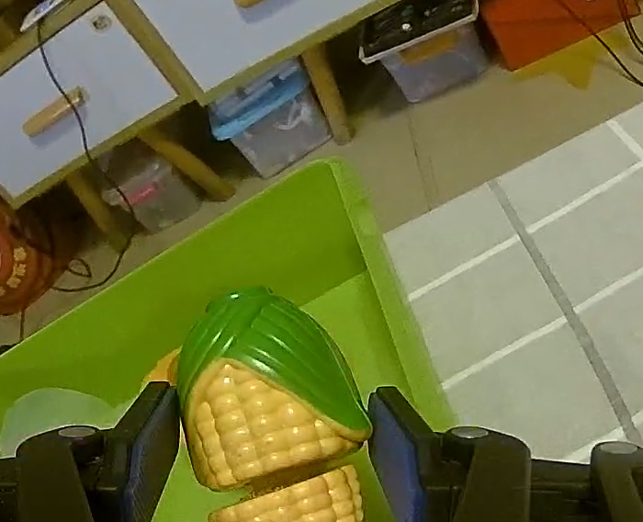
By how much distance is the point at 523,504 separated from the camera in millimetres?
78

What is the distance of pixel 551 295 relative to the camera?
0.271m

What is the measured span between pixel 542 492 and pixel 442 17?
88.4cm

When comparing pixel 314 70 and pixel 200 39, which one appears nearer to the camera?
pixel 200 39

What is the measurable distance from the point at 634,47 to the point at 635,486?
909 mm

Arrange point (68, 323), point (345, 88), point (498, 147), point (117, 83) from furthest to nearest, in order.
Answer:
point (345, 88)
point (117, 83)
point (498, 147)
point (68, 323)

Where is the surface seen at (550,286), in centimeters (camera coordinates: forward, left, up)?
(27.4, -9.5, -1.1)

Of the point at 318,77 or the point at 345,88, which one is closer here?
the point at 318,77

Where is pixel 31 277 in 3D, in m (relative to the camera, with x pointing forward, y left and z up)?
(1.224, 0.550, -0.033)

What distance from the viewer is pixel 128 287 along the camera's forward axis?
12.85 inches

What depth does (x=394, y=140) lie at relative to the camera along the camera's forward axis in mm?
997

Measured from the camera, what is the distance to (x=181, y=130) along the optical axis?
42.20 inches

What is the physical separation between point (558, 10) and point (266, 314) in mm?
893

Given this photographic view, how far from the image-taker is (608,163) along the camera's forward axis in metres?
0.305

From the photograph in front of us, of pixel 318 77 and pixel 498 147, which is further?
pixel 318 77

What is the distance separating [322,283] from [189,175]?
80.9 cm

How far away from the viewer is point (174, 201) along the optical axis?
3.734ft

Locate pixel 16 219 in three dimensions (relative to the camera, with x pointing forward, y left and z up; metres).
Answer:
(1.201, 0.572, 0.077)

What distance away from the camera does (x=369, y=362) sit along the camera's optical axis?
298mm

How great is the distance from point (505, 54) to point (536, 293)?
2.430ft

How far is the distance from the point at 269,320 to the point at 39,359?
0.255 m

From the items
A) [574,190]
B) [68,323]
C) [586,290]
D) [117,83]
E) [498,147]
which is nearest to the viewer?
[586,290]

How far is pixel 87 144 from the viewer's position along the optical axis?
1005 millimetres
